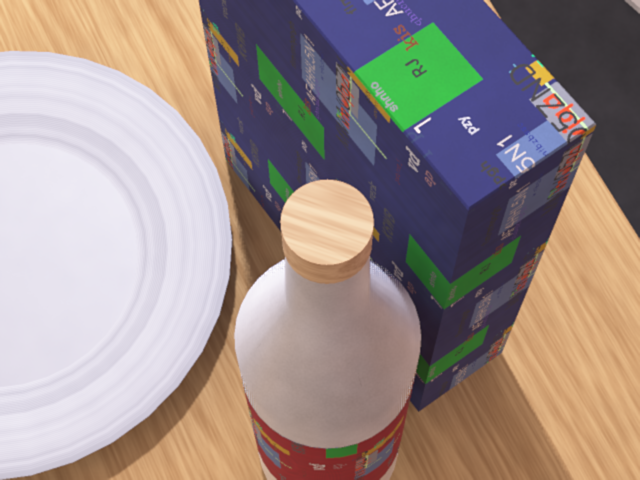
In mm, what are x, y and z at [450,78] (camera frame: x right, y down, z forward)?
(48, -59, 459)

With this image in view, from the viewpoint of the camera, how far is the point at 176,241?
2.350 feet

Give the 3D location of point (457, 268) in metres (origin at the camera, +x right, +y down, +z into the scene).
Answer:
(0.054, 0.011, 0.493)

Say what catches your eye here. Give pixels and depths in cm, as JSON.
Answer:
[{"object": "box", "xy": [411, 144], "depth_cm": 45.1}]

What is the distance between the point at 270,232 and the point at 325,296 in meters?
0.307

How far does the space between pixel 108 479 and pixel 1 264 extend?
0.142m

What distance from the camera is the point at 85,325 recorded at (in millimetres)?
704

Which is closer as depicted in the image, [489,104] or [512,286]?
[489,104]

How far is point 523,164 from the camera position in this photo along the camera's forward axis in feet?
1.461

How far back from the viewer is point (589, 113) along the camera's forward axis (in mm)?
1643

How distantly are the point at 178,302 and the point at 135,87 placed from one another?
5.44 inches

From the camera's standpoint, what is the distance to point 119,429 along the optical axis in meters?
0.666

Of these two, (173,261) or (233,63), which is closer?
(233,63)

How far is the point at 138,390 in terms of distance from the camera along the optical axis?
2.222ft

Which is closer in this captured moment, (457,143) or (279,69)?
(457,143)

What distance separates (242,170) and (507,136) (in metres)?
0.297

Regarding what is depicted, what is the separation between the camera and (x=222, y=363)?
699 millimetres

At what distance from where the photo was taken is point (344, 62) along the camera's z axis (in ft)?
1.519
